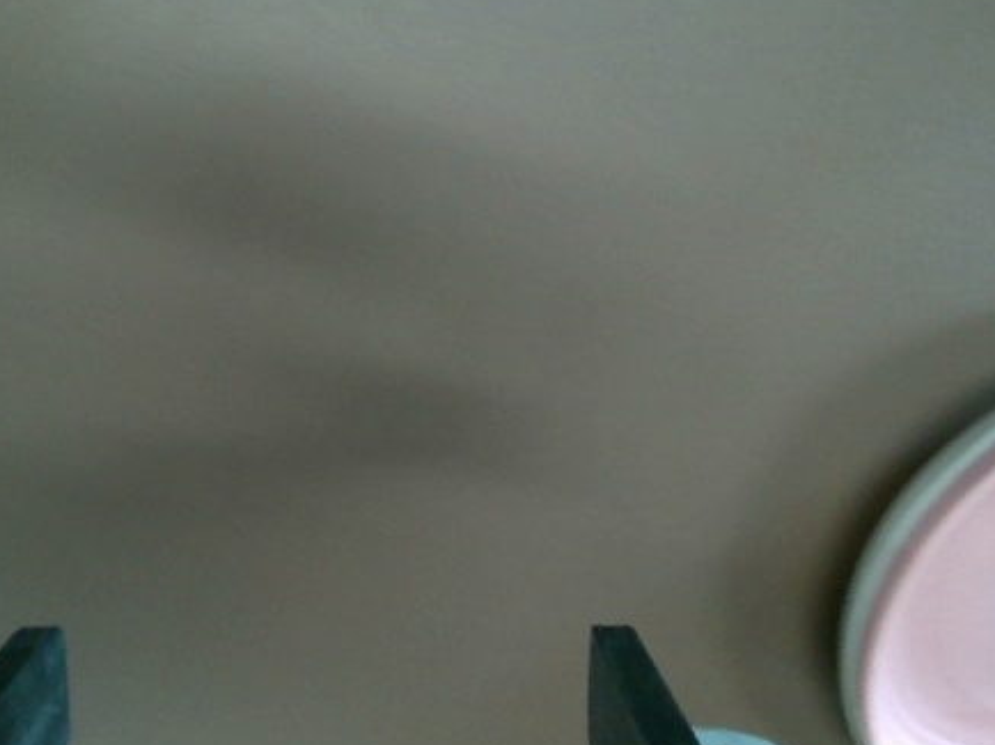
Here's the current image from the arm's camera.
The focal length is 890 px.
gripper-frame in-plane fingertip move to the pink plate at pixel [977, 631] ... Right 221 millimetres, down 65 millimetres.
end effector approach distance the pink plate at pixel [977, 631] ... 145 millimetres.
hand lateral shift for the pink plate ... Right 221 millimetres.
